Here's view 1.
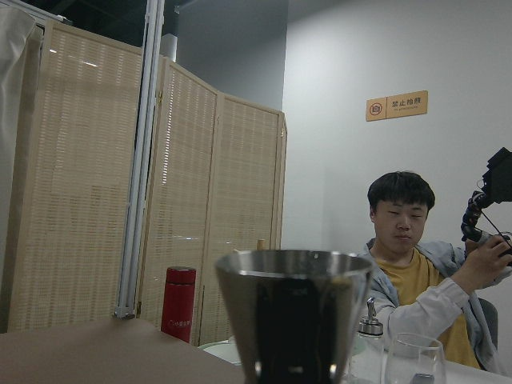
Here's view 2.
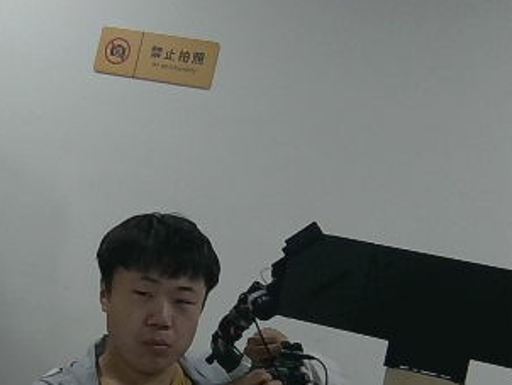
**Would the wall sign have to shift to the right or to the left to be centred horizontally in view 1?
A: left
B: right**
A: left

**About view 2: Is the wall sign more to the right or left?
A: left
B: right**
A: left

